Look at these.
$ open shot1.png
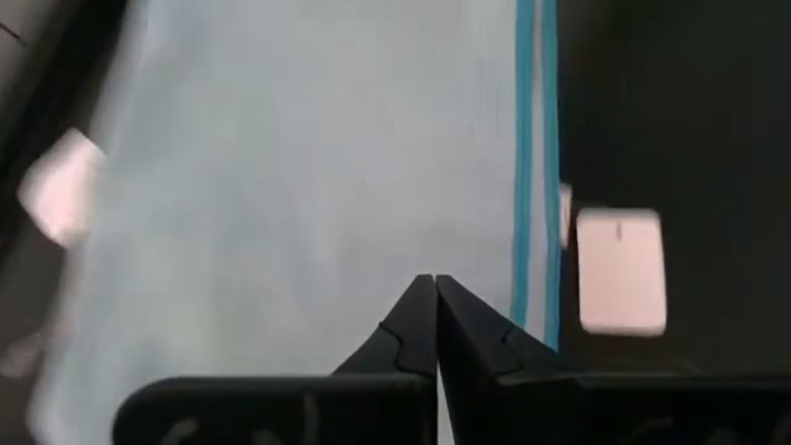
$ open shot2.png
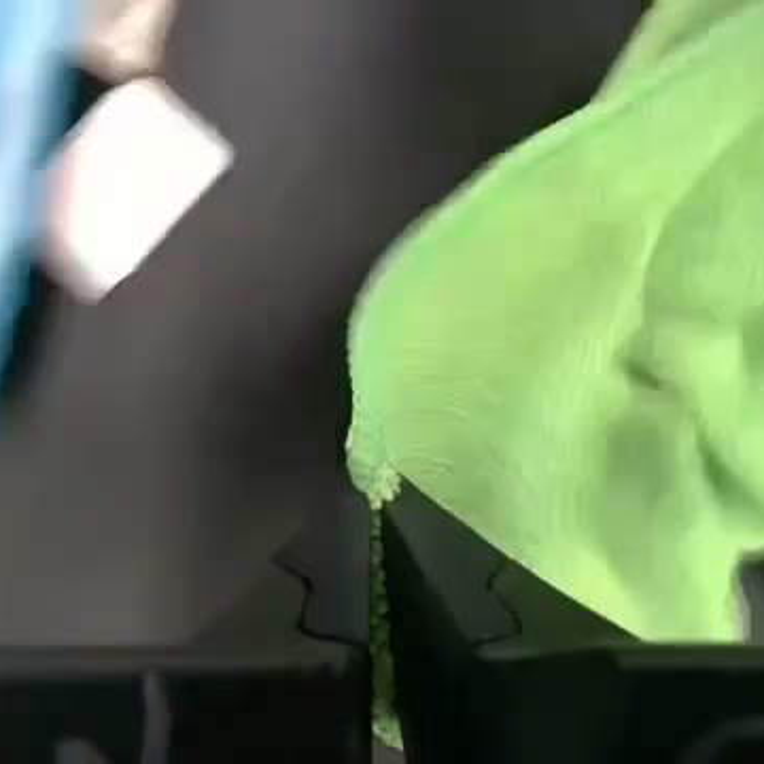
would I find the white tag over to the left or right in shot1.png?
right

